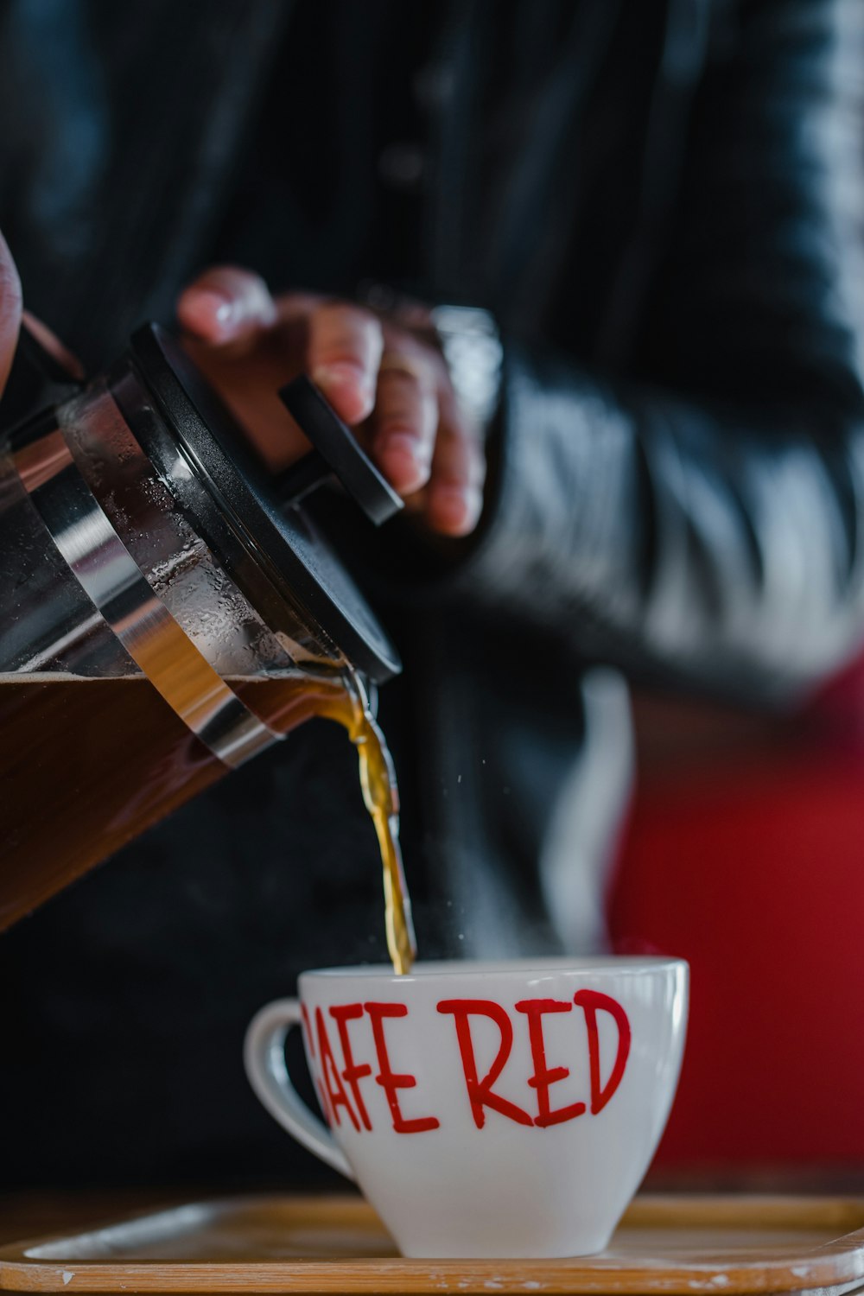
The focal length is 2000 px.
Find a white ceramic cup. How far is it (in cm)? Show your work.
Position in the image: (482, 1093)
Endpoints: (253, 1085), (669, 1101)
Span in the image = sqrt((669 - 253)^2 + (1101 - 1085)^2) = 416 px
Actual span ≈ 9.8 cm
Depth = focal length * actual span / span in the image = 2000 * 9.8 / 416 = 47.1 cm
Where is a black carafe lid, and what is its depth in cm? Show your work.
Position in the image: (267, 500)
Endpoints: (140, 329), (399, 669)
Span in the image = sqrt((399 - 140)^2 + (669 - 329)^2) = 427 px
Actual span ≈ 9.9 cm
Depth = focal length * actual span / span in the image = 2000 * 9.9 / 427 = 46.4 cm
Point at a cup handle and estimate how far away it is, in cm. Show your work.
Position in the image: (282, 1085)
Endpoints: (257, 1013), (347, 1178)
Span in the image = sqrt((347 - 257)^2 + (1178 - 1013)^2) = 188 px
Actual span ≈ 5.1 cm
Depth = focal length * actual span / span in the image = 2000 * 5.1 / 188 = 54.3 cm
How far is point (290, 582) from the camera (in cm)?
44.6
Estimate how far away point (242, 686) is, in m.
0.466
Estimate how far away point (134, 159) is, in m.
0.740
